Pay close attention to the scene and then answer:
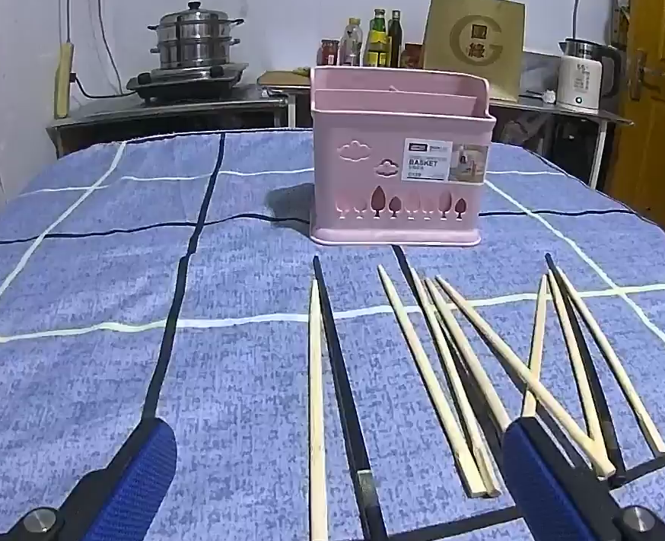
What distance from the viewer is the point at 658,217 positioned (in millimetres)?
1536

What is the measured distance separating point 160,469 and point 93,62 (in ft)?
5.689

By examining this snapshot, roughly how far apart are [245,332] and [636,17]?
66.79 inches

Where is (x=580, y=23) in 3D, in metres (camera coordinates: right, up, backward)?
(1.009, 1.033, -1.538)

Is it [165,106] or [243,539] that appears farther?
[165,106]

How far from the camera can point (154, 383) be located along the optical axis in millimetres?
232

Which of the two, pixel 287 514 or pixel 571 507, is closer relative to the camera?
pixel 571 507

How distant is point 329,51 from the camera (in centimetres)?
158.9

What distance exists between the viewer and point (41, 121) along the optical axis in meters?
1.140

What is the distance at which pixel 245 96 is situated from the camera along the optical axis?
1308 millimetres

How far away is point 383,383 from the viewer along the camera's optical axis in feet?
0.787

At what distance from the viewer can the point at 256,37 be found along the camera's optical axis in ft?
5.175

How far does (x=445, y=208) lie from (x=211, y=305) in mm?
207

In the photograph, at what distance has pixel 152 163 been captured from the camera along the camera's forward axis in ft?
1.924

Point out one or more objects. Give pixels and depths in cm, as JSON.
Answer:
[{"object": "pink basket", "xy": [395, 165], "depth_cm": 36.0}, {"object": "bench", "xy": [41, 371], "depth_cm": 23.3}]

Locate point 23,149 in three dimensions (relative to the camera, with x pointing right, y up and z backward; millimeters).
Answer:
(-872, 353, -1085)

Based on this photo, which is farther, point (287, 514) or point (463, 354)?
point (463, 354)

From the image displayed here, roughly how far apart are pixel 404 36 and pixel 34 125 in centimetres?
130.6
